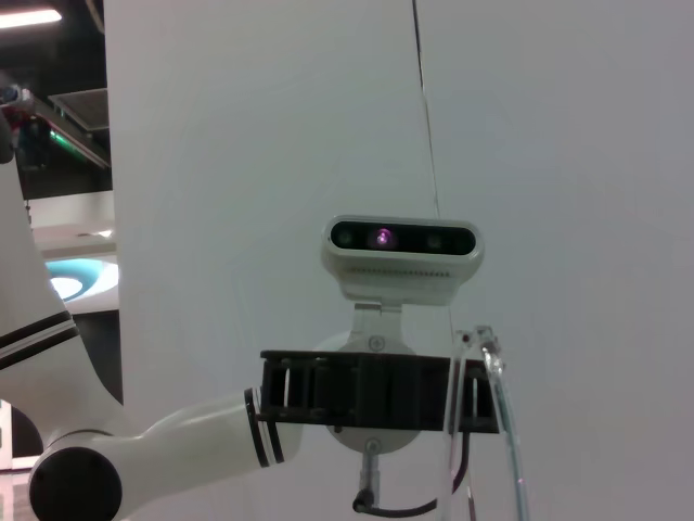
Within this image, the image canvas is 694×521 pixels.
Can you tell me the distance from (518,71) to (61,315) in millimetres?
594

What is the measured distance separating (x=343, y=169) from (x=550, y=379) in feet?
1.139

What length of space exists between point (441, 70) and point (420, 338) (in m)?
0.329

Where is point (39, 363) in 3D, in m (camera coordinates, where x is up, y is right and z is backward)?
(-0.067, -0.208, -0.438)

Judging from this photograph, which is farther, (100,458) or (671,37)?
(671,37)

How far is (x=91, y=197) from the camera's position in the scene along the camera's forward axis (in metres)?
5.457

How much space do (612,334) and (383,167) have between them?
33.1cm

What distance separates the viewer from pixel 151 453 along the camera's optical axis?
15.96 inches

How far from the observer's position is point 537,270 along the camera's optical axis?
774 millimetres

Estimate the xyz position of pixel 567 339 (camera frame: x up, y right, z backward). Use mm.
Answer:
(-90, 246, -763)

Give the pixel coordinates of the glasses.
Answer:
[506, 434]

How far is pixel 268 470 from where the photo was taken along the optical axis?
29.75 inches

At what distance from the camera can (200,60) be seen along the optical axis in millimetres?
838

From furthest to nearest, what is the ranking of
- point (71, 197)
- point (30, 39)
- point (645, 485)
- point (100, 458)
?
point (71, 197), point (30, 39), point (645, 485), point (100, 458)

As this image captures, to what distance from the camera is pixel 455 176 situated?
793 millimetres

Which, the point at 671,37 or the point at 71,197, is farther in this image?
the point at 71,197

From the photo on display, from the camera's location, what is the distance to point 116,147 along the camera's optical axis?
0.832 metres

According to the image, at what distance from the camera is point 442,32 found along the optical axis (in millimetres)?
815
